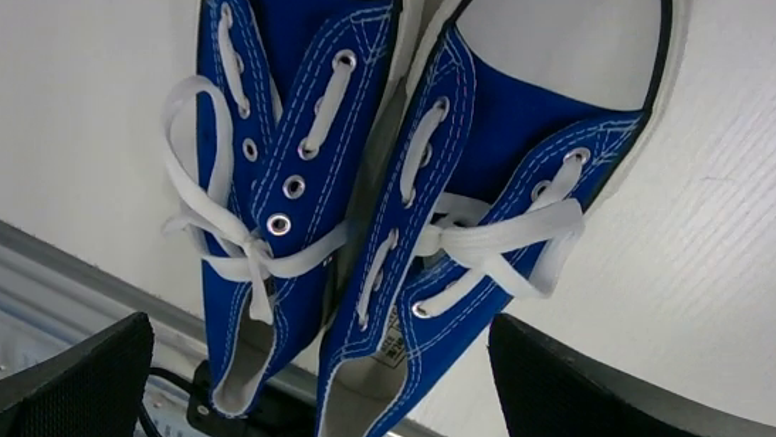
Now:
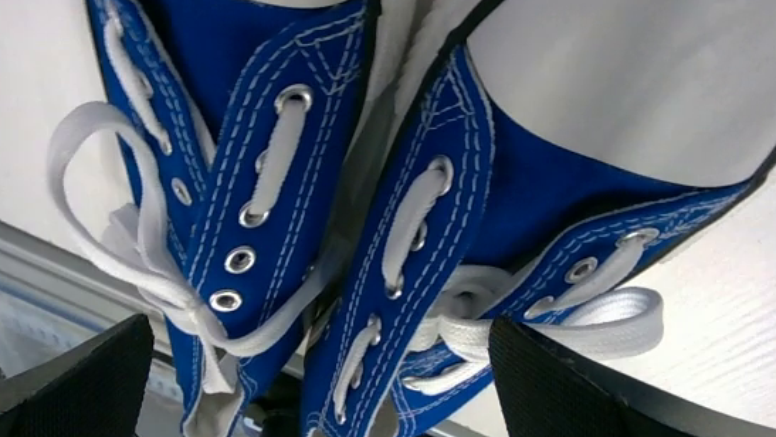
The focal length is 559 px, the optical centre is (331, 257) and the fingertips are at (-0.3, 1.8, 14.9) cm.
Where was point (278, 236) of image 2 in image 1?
[322, 174]
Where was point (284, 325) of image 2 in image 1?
[320, 254]
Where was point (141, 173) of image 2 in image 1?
[217, 139]
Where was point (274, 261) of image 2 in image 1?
[317, 198]
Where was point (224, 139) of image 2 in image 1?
[297, 84]
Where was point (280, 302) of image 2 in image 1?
[317, 238]
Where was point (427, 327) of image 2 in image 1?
[432, 235]
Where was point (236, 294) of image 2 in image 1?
[287, 218]
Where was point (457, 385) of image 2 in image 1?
[458, 304]
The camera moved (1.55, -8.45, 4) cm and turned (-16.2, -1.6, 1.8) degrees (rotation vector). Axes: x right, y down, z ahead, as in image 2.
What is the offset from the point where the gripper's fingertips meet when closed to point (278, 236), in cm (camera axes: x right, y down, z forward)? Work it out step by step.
In image 1: (322, 174)
Lens distortion: small
Corrected for the turn = (322, 174) rotated by (16.2, 1.6, -1.8) degrees = (332, 1)
Disparity in y = 1 − 236 = -235 px
Pixels from centre = 1 − 257 = -256 px
Depth = (focal length × move down − pixels from centre × move ahead) ÷ disparity = (559 × (-8.45) − (-256) × 4) ÷ (-235) = (-4723.55 − (-1024)) ÷ (-235) = -3699.55 ÷ (-235) = 15.7 cm
Right of the camera = (x − centre x) × depth ÷ focal length = (278 − 331) × 15.7 ÷ 559 = -1.5 cm
Down from the camera = (y − centre y) × depth ÷ focal length = (236 − 257) × 15.7 ÷ 559 = -0.6 cm
From the fingertips = (right, down, depth) − fingertips = (-1.5, -0.6, 15.7) − (-0.3, 1.8, 14.9) = (-1.2, -2.4, 0.8) cm
Between the fingers? no
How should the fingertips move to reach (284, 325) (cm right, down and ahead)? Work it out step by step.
In image 1: (320, 254)
Lens distortion: small
Corrected for the turn = (320, 254) rotated by (16.2, 1.6, -1.8) degrees = (333, 91)
Disparity in y = 91 − 325 = -234 px
Pixels from centre = 91 − 257 = -166 px
Depth = (focal length × move down − pixels from centre × move ahead) ÷ disparity = (559 × (-8.45) − (-166) × 4) ÷ (-234) = (-4723.55 − (-664)) ÷ (-234) = -4059.55 ÷ (-234) = 17.3 cm
Right of the camera = (x − centre x) × depth ÷ focal length = (284 − 331) × 17.3 ÷ 559 = -1.5 cm
Down from the camera = (y − centre y) × depth ÷ focal length = (325 − 257) × 17.3 ÷ 559 = 2.1 cm
From the fingertips = (right, down, depth) − fingertips = (-1.5, 2.1, 17.3) − (-0.3, 1.8, 14.9) = (-1.2, 0.3, 2.4) cm
Between the fingers? no
